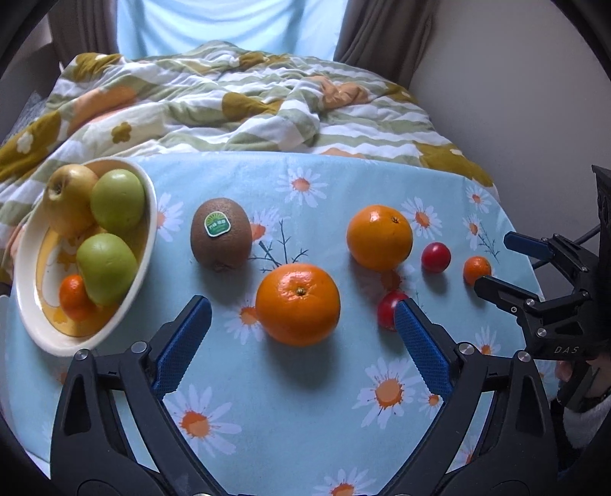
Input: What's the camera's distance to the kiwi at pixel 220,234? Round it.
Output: 16 centimeters
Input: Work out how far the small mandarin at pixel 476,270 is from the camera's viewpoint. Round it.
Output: 20 centimeters
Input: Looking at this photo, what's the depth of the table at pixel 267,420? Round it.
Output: 13 centimeters
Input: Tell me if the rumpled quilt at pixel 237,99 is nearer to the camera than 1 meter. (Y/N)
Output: Y
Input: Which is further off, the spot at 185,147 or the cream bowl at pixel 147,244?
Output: the spot at 185,147
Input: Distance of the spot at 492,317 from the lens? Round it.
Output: 20 centimeters
